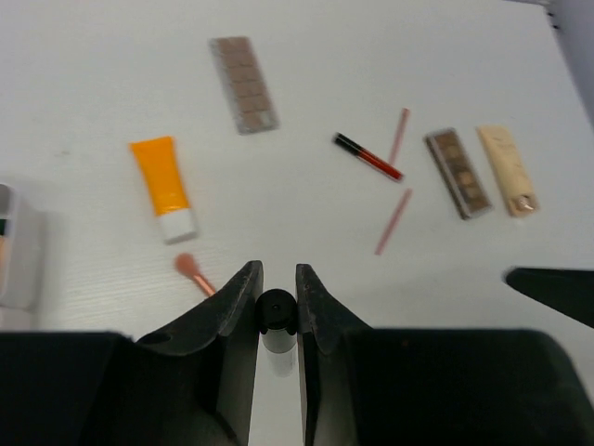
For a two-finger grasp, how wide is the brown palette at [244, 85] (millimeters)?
About 51 millimeters.
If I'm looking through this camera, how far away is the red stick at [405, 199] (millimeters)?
Looks like 469 millimeters.
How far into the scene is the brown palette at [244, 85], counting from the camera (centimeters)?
Depth: 44.9 centimeters.
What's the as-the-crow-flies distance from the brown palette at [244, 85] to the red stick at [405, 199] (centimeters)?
Estimated: 24.9 centimeters.
